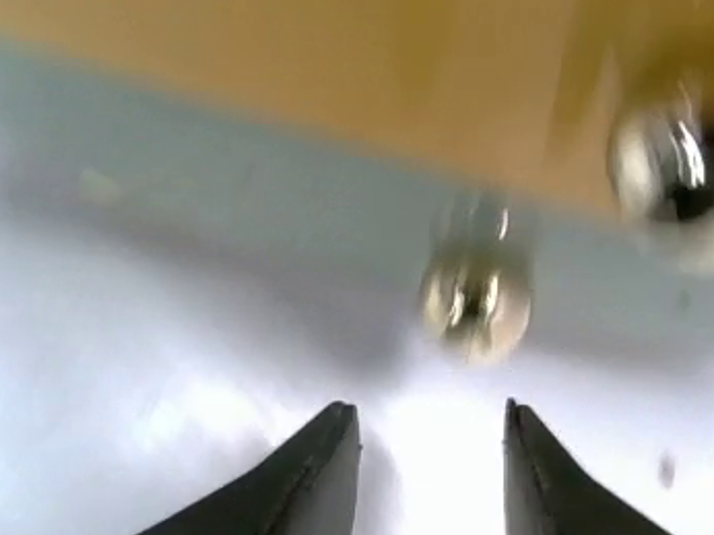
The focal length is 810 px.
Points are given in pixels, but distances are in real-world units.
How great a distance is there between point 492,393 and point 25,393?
114mm

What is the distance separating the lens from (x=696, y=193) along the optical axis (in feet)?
0.279

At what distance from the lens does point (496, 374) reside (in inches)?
8.53

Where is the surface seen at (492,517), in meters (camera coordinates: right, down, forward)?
(0.036, 0.066, 0.207)

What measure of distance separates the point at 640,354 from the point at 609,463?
0.033 m

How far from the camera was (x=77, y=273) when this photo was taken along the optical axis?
205 mm

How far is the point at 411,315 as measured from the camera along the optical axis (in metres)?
0.217

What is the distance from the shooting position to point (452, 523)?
20.5 cm

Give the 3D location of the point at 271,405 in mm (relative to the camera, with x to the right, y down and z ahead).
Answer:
(-21, 35, 204)

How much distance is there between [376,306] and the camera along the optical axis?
0.708ft

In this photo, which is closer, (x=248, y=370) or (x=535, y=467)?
(x=535, y=467)

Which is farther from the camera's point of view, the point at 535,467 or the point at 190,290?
the point at 190,290

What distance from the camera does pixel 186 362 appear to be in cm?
20.4

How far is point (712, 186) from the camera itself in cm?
8.4

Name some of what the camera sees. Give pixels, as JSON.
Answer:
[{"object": "brass knob", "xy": [475, 298]}]

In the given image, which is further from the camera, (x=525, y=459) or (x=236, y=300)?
(x=236, y=300)

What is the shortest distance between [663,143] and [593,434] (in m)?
0.150

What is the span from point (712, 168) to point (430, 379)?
0.138m
